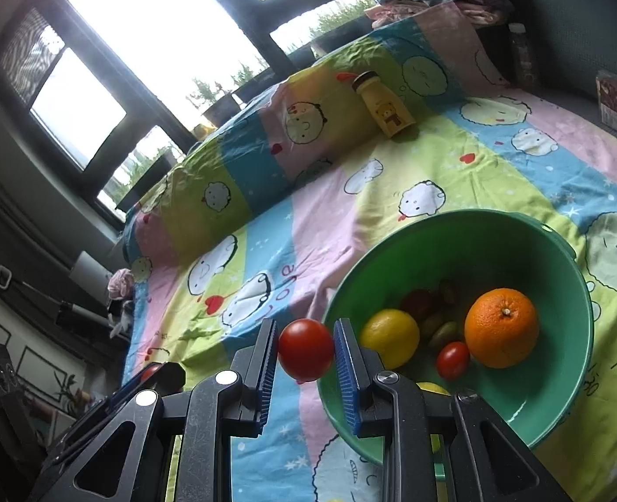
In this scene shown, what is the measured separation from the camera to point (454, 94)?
47.2 centimetres

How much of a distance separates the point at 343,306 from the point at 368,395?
0.513ft

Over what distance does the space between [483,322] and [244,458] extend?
0.29 m

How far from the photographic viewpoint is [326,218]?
43.8 centimetres

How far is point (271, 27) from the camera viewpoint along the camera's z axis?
2.908 feet

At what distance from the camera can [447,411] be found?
0.210 ft

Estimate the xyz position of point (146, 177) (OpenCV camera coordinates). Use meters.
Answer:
(-0.868, -0.398, 1.228)

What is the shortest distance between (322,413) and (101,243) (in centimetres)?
151.8

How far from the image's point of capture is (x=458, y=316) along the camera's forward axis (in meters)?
0.22

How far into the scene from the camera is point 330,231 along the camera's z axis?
41.4 cm

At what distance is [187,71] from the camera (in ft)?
3.35

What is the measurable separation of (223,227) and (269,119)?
0.28 m

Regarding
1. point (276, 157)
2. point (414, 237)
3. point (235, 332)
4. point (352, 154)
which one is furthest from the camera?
point (276, 157)

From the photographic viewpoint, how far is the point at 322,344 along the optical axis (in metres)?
0.12

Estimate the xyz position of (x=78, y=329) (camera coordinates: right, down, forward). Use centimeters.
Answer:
(-127.5, 42.4, 104.6)

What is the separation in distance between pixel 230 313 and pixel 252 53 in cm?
120.9

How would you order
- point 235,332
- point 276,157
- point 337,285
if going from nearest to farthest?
point 337,285
point 235,332
point 276,157

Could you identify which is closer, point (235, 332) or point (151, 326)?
point (235, 332)

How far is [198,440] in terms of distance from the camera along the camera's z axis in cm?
5.1

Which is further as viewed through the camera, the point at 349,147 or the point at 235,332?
the point at 349,147

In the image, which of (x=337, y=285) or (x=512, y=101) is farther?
(x=512, y=101)

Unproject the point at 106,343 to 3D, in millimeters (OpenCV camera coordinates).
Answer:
(-1155, 521, 1166)

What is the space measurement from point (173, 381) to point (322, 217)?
0.35m
